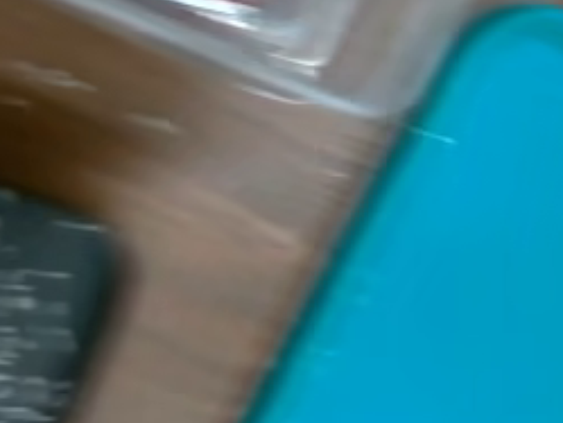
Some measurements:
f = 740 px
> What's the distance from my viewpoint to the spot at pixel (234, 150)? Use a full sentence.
The camera is separated from the spot at pixel (234, 150) by 0.338 metres.
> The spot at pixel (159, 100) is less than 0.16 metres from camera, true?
nope
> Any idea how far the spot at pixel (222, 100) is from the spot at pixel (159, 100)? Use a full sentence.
Measured in 3D, the distance from the spot at pixel (222, 100) to the spot at pixel (159, 100) is 0.028 metres.
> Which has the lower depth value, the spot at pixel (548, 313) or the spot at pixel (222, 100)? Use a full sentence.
Comparing the spot at pixel (548, 313) and the spot at pixel (222, 100), the smaller distance from the camera belongs to the spot at pixel (222, 100).
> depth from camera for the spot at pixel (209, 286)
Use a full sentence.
In camera coordinates, the spot at pixel (209, 286) has a depth of 0.351 metres.
